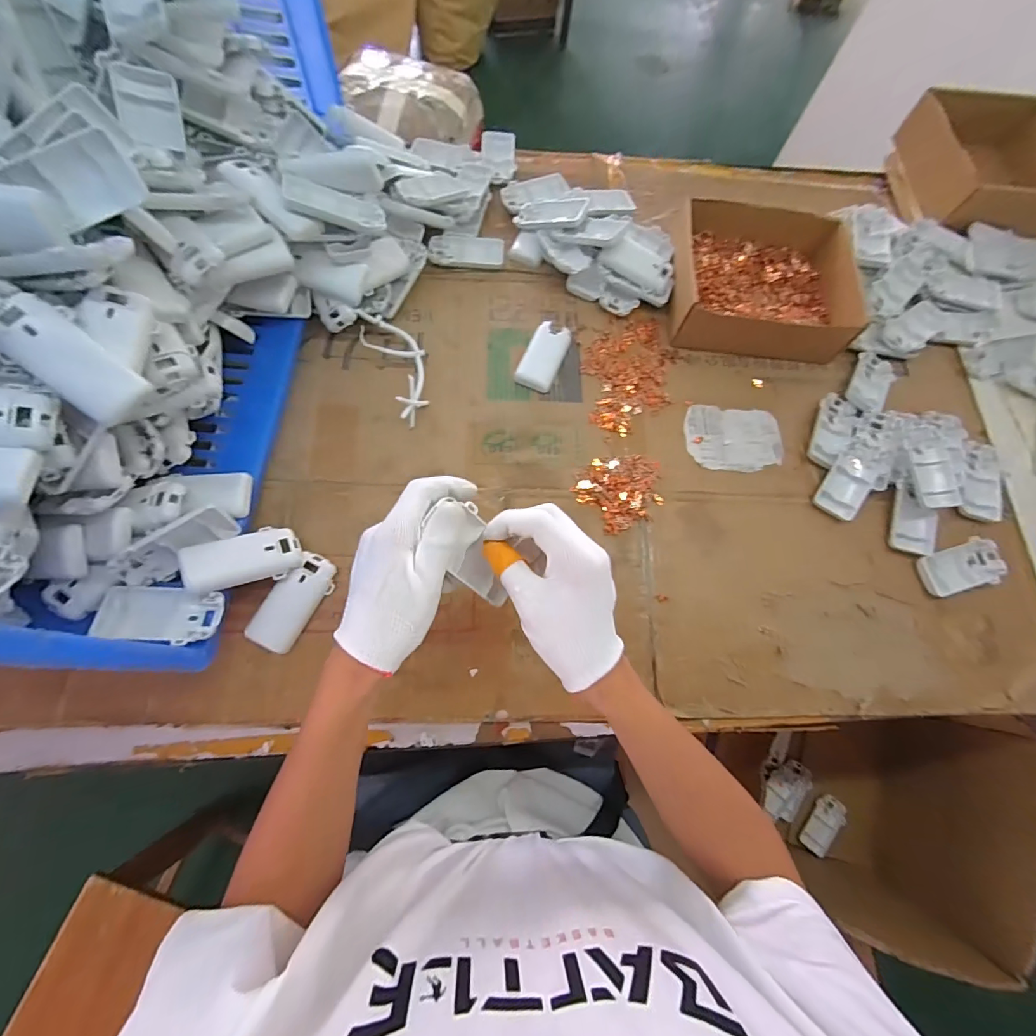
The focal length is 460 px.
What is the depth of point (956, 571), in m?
0.510
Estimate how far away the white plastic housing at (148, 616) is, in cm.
40.3
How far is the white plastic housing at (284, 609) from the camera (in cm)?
44.8
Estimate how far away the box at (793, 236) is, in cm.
58.4
